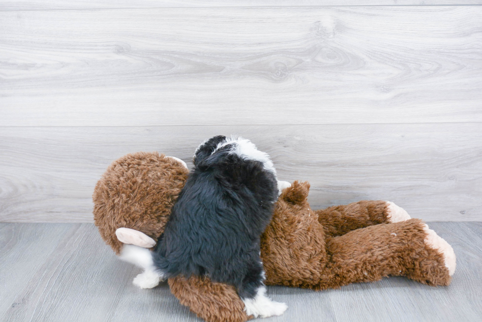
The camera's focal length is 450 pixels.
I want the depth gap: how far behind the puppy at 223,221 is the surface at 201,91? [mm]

165 millimeters, approximately.

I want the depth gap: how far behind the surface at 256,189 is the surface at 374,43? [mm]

125 millimeters, approximately.

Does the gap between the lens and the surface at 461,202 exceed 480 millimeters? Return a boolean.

true

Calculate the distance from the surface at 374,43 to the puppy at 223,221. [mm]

409 millimeters

